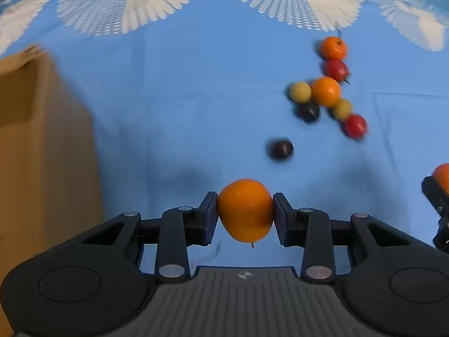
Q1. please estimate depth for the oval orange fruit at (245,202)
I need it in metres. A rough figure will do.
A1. 0.13

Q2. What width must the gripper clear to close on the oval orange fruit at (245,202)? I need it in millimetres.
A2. 30

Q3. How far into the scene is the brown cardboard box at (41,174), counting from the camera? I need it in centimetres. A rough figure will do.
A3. 12

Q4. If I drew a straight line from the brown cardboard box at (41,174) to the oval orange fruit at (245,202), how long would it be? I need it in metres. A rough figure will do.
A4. 0.13

